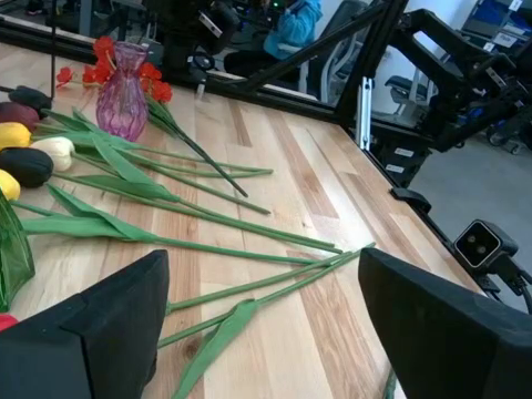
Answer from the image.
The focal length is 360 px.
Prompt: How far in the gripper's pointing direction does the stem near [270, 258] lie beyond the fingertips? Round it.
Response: 20 centimetres

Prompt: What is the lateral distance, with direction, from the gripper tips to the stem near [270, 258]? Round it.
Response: right: 2 centimetres

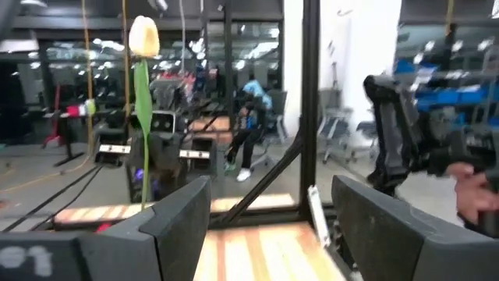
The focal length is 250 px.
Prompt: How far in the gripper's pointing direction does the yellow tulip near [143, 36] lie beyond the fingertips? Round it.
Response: 22 centimetres

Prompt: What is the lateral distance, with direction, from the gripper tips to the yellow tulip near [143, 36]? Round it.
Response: left: 14 centimetres

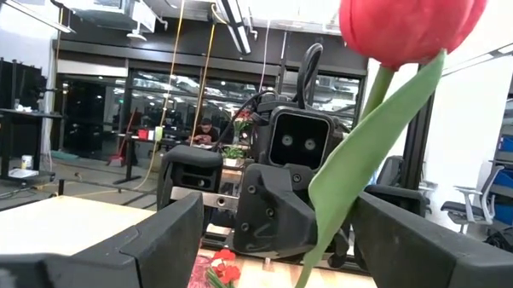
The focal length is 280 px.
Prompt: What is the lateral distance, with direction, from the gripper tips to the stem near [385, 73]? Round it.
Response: right: 3 centimetres

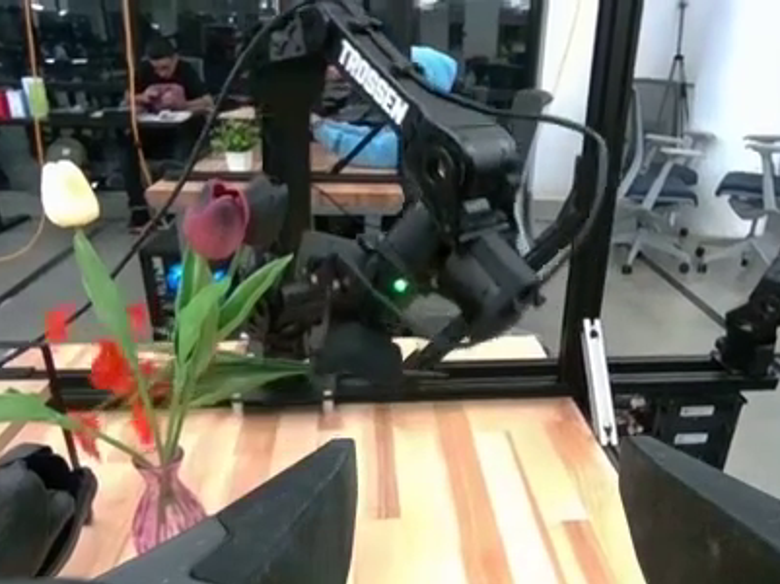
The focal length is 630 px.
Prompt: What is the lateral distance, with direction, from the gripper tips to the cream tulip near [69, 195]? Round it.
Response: left: 27 centimetres

